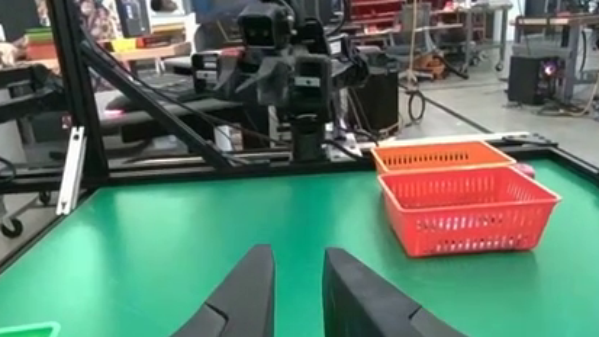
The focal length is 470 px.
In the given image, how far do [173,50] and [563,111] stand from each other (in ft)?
10.827

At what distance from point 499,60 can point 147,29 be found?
3.525 m

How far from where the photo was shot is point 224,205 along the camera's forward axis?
0.639 m

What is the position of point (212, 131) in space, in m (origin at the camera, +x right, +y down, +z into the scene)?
(-0.178, -0.074, 0.945)

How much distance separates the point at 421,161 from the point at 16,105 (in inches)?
25.00

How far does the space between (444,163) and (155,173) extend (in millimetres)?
438

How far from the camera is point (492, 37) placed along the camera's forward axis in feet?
15.923

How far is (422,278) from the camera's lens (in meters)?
0.443

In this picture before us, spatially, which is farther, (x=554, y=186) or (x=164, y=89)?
(x=164, y=89)

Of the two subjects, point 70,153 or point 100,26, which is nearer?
point 70,153

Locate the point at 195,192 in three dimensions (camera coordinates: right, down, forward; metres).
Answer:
(-0.158, 0.036, 0.695)

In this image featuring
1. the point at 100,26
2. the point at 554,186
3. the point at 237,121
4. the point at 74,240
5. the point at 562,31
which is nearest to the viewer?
the point at 74,240

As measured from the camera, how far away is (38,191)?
74.5 cm

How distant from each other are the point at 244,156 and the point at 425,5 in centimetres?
430.5

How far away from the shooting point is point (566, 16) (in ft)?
14.358

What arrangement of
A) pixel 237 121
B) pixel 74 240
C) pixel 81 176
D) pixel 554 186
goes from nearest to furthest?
pixel 74 240 < pixel 554 186 < pixel 81 176 < pixel 237 121

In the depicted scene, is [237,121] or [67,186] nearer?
[67,186]

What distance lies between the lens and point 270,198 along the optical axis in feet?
2.142

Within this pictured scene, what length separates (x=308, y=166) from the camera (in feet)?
2.419

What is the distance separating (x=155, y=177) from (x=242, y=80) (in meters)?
0.252

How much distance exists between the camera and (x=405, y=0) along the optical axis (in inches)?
182.11

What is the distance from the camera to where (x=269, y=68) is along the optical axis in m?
0.569

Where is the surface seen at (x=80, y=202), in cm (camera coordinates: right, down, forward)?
(-33.3, 5.2, 68.4)
